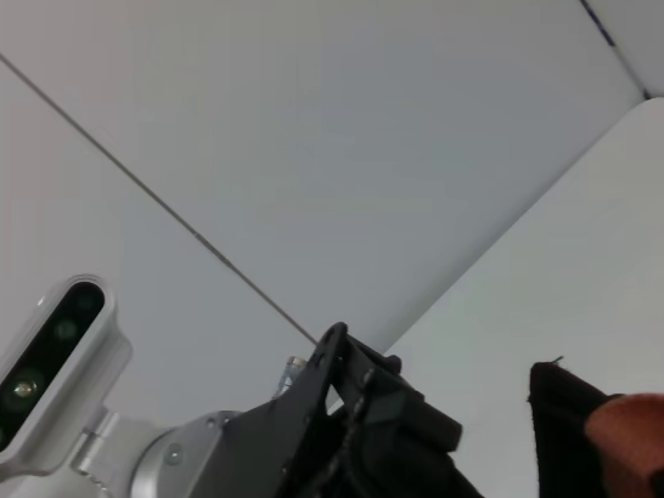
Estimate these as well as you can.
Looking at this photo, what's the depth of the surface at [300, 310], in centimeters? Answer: 72.6 centimeters.
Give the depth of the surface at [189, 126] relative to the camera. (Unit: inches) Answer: 25.9 inches.
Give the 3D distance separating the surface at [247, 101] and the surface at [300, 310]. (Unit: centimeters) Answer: 20.7 centimeters.
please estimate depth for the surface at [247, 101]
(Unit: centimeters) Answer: 66.4 centimeters.
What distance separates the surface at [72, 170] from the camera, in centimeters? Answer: 64.1 centimeters.
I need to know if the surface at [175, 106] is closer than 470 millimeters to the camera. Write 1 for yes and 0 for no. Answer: 0
